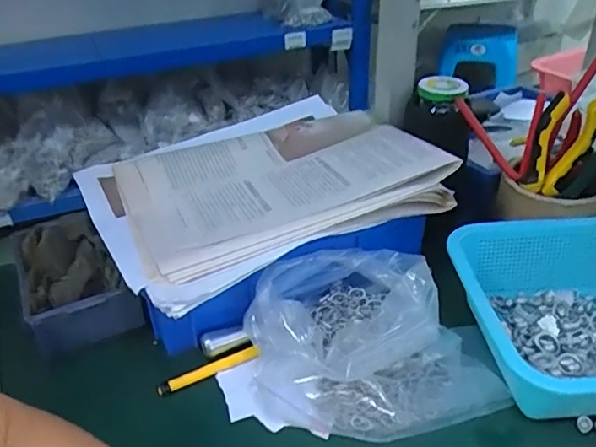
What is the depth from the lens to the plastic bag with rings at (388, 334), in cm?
43.6
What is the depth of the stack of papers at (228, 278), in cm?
51.8
